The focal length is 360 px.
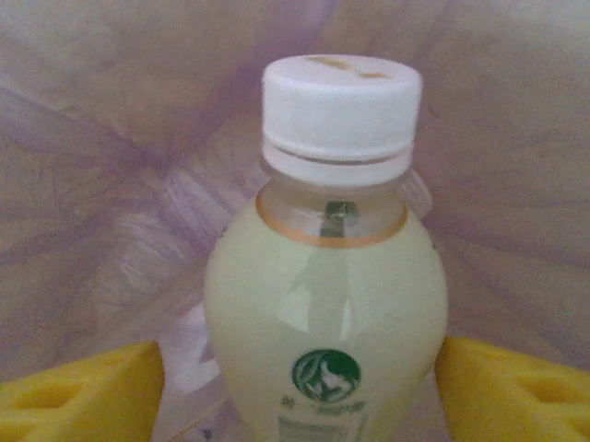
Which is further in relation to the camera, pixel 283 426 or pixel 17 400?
pixel 283 426

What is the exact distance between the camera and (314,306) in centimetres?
7.4

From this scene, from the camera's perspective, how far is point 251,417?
0.097m

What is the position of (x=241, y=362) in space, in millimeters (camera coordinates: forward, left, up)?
(85, 13, -33)

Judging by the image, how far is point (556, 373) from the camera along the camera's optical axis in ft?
0.232

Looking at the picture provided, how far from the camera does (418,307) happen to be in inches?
3.25

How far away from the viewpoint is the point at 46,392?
7.1 centimetres

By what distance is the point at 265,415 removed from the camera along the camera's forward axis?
0.091 meters

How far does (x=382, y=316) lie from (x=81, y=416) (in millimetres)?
59

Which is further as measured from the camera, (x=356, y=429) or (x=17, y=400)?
(x=356, y=429)

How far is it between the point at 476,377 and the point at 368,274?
0.032 meters

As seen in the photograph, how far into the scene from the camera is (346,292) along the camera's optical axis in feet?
0.245

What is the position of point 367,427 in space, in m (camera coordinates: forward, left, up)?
(0.088, -0.018, -0.051)

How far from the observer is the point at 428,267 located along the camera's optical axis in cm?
8.9

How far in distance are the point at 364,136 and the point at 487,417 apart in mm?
62
